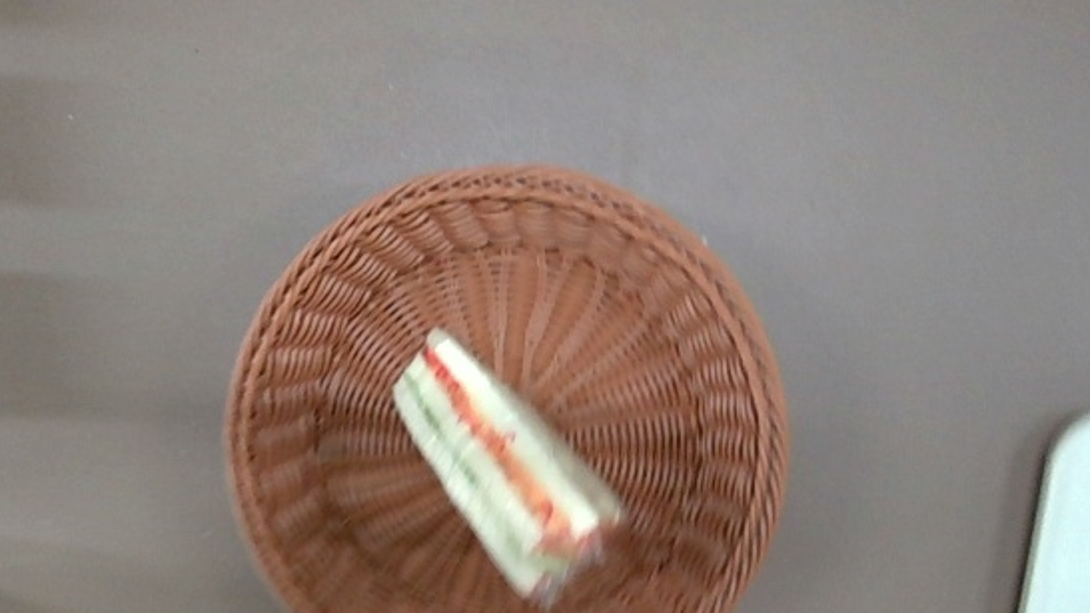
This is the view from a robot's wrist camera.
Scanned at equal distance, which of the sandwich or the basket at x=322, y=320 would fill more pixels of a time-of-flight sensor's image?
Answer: The basket.
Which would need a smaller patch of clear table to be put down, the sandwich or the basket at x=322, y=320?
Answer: The sandwich.
